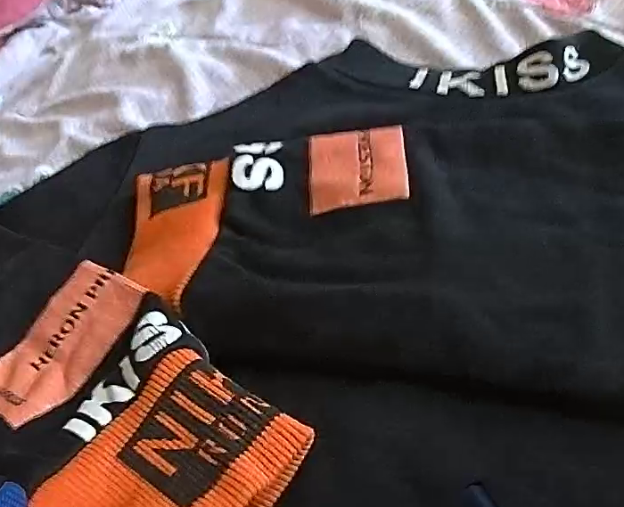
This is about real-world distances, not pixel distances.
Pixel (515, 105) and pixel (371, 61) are 3 in apart.
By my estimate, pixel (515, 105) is 9 in from the camera.
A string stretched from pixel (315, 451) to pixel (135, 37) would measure 16 in.
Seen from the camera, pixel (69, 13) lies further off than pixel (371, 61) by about 15 in.
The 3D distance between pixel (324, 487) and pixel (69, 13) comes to 29 in.
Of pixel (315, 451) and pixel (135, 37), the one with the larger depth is pixel (135, 37).
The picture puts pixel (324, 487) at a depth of 6 in.
